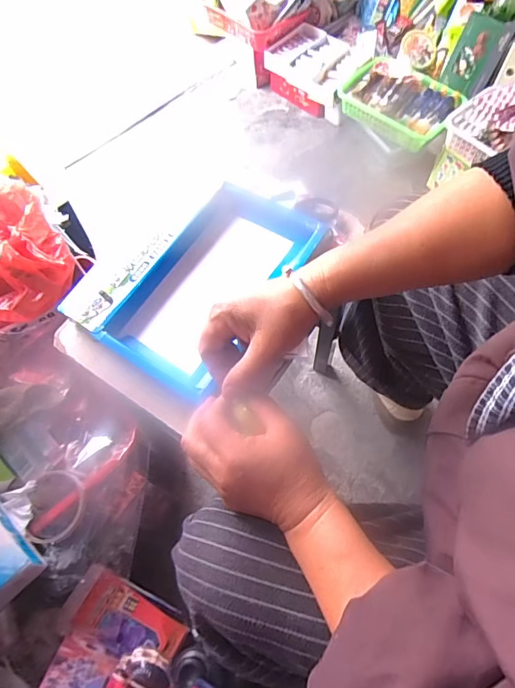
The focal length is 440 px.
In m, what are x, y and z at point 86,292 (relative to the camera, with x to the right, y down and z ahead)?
(-0.183, -0.055, 0.472)

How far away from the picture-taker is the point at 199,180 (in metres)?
1.568

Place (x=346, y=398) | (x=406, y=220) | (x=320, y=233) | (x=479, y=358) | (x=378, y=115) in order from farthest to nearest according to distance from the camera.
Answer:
(x=378, y=115)
(x=346, y=398)
(x=320, y=233)
(x=479, y=358)
(x=406, y=220)

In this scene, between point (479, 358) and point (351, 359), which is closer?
point (479, 358)

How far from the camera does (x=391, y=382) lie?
735 millimetres

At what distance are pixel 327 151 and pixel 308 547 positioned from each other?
1.110m

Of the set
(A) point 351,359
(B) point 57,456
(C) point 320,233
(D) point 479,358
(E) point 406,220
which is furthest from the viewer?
(A) point 351,359

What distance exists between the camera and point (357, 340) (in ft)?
2.372

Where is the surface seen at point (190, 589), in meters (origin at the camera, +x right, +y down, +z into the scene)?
(-0.054, 0.197, 0.353)

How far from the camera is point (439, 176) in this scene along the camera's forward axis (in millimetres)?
1066

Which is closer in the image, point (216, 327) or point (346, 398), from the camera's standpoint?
point (216, 327)

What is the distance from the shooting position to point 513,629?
191 millimetres

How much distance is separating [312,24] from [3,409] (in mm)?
1223

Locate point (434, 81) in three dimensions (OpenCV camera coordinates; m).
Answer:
(0.431, -0.639, 1.071)

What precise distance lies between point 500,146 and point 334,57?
20.60 inches

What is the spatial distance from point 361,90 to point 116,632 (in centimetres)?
120.3

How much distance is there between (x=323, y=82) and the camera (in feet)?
3.678

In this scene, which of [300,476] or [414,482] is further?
[414,482]

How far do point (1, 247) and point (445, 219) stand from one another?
20.69 inches

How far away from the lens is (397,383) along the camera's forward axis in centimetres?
73.3

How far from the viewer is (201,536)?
1.186 ft

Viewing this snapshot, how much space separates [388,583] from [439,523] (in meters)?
0.086

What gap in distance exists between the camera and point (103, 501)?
1.864 ft
